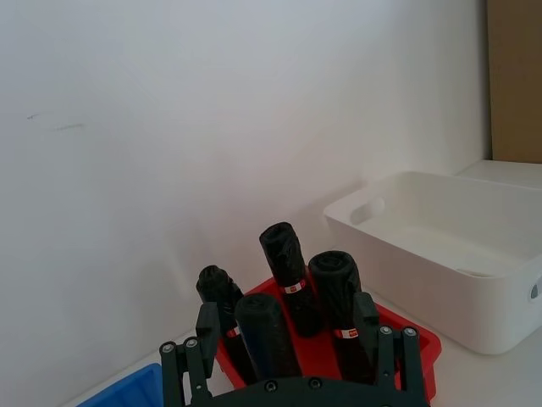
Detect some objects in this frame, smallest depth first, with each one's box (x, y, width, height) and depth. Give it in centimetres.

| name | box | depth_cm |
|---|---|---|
| black plastic bag roll | [235, 293, 66, 88] | 27.7 |
| black plastic bag roll | [309, 251, 64, 133] | 30.1 |
| black plastic bag roll | [196, 265, 60, 119] | 35.5 |
| black plastic bag roll | [259, 222, 64, 115] | 39.2 |
| red plastic tray | [216, 278, 225, 123] | 42.2 |
| white plastic bin | [324, 172, 218, 182] | 51.5 |
| brown cardboard box | [487, 0, 55, 163] | 66.6 |

